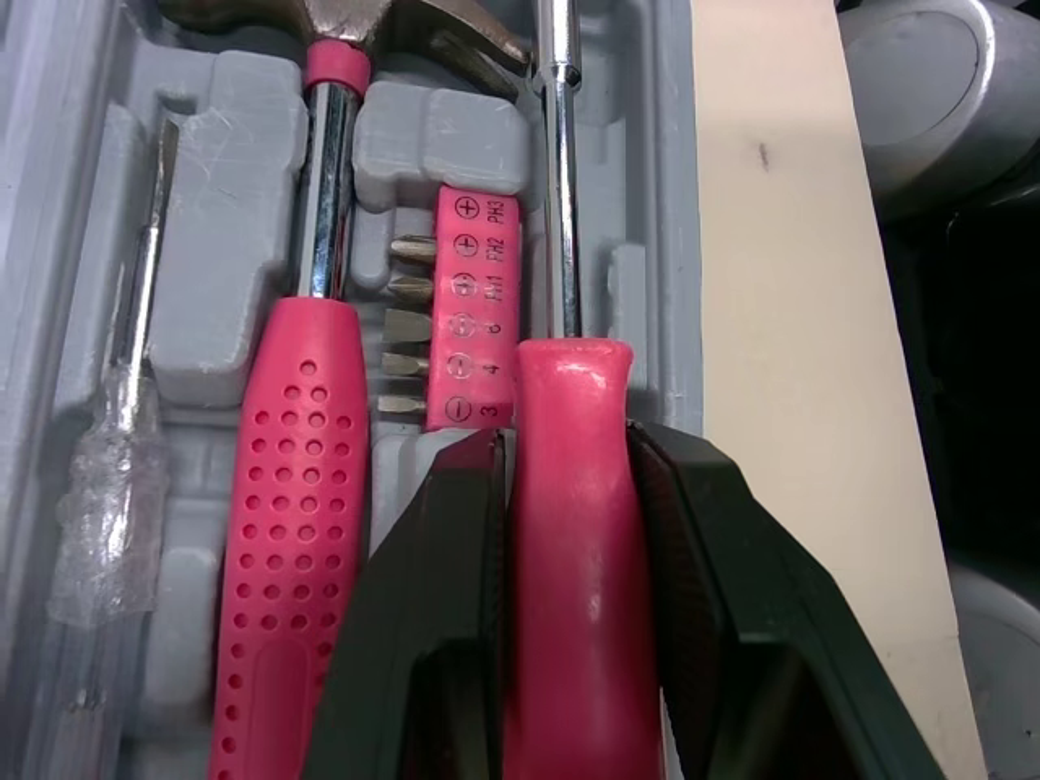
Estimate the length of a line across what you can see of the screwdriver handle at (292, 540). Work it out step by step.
Physical size ≈ 2.0 cm
Edges: (229, 536), (360, 546)
Size in the image = sqrt((360 - 229)^2 + (546 - 536)^2) = 131 px
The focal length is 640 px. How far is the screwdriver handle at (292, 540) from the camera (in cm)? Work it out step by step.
Distance from the camera = focal length * physical size / size in the image = 640 * 2.0 / 131 = 9.8 cm
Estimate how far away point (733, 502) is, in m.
0.070
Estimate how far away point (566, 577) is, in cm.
7.9
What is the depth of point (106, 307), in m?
0.101
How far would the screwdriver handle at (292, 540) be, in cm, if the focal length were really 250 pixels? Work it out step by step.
Distance from the camera = focal length * physical size / size in the image = 250 * 2.0 / 131 = 3.8 cm
